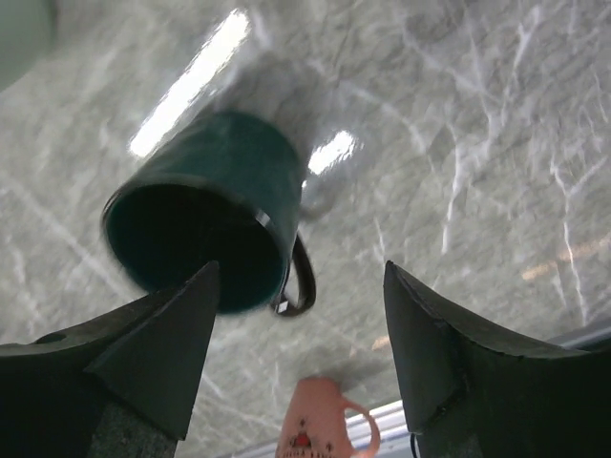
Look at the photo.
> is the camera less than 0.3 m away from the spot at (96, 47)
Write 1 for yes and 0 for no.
1
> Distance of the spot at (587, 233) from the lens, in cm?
~24.8 cm
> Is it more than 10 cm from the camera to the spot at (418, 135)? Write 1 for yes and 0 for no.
1
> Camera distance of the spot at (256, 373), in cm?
~39.0 cm
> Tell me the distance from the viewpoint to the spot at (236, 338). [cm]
~35.4 cm
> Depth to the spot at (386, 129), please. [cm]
~21.7 cm
